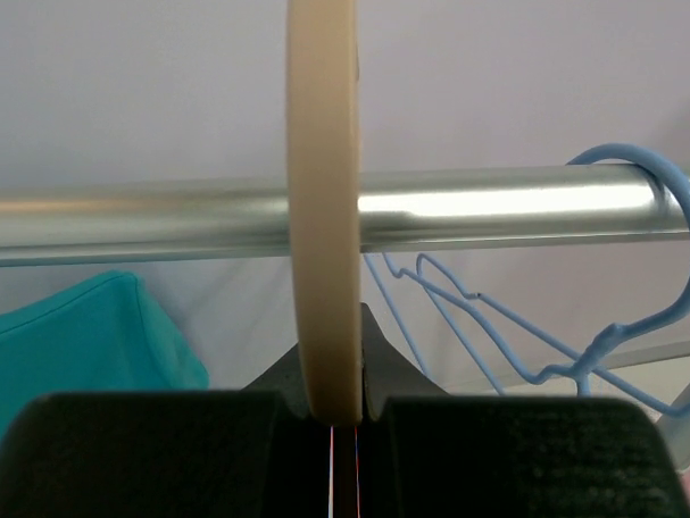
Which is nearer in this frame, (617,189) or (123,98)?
(617,189)

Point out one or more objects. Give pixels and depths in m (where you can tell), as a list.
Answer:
- close-up tan hanger [323, 211]
- rail [493, 202]: 0.114 m

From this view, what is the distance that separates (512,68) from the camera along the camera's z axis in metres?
0.343

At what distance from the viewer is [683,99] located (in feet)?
1.266

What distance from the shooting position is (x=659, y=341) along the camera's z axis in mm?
687

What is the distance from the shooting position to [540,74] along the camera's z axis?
35.0cm

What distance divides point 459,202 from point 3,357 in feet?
0.962

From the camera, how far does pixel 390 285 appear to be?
1.610 feet

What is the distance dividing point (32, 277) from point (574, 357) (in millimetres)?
701

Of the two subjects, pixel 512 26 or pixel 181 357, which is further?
pixel 181 357

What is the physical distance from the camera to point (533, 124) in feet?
1.240

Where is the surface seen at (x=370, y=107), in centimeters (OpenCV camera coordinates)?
(2.0, -11.9, 34.7)

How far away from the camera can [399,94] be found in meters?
0.343

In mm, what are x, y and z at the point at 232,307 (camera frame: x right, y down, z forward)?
(-120, 51, 473)

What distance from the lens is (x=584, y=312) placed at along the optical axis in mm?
595

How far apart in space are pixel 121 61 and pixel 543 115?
33.0 cm

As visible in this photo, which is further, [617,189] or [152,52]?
[152,52]

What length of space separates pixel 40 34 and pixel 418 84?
258 mm
